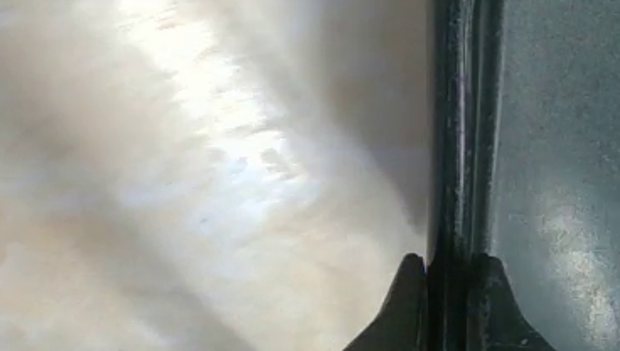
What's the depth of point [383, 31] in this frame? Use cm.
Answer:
13.1cm
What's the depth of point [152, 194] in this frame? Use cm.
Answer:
15.3cm
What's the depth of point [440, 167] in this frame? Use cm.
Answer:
13.4cm
